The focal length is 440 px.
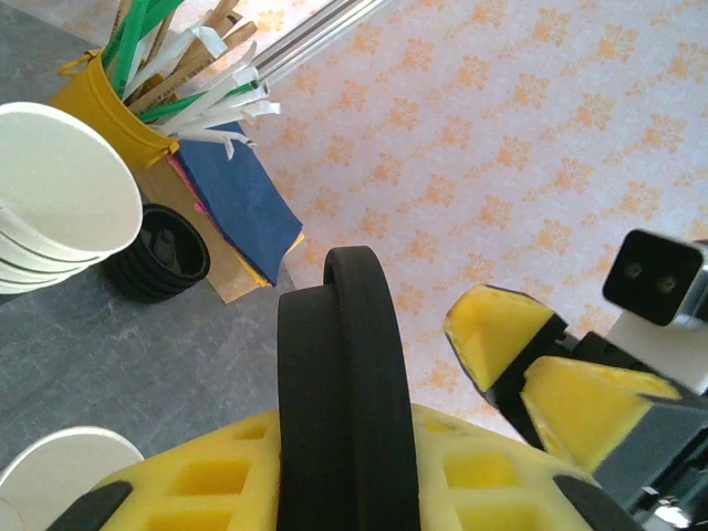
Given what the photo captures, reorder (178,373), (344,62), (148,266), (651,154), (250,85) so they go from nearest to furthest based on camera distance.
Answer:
(148,266)
(250,85)
(178,373)
(651,154)
(344,62)

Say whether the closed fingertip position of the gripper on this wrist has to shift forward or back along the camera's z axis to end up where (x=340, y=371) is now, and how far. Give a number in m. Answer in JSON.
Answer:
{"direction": "back", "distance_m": 0.018}

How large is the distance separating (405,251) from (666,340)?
1.749 feet

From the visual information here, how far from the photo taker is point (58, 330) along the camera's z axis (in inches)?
13.95

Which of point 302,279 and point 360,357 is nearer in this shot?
point 360,357

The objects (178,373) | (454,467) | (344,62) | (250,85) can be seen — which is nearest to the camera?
(454,467)

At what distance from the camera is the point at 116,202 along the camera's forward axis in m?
0.252

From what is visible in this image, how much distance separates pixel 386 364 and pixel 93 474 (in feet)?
0.776

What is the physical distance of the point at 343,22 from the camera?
2.363 feet

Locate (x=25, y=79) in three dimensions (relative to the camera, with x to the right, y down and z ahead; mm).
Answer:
(-324, -188, 432)

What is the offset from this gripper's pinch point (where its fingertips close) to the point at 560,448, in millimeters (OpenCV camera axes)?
(74, 30, 60)

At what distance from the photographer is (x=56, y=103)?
0.390m

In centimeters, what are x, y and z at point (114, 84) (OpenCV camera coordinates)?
(-19.6, -15.2, 36.0)

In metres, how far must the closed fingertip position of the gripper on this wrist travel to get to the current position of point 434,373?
0.671

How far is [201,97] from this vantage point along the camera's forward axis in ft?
1.238

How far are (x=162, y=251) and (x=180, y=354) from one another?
11.1 cm

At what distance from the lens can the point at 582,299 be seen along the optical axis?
65.3cm

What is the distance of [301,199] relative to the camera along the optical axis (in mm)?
792

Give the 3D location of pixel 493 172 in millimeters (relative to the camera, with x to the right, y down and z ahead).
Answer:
(227, -148, 679)

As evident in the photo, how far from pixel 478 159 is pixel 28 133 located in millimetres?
603

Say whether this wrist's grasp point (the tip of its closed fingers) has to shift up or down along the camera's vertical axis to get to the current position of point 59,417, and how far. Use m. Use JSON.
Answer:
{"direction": "down", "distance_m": 0.080}

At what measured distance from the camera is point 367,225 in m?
0.754

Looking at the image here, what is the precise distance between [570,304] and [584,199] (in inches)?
6.25

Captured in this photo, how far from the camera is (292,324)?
8.4cm

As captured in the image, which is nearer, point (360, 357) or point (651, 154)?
point (360, 357)

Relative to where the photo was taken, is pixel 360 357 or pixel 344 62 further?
pixel 344 62

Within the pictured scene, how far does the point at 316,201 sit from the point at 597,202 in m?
0.449
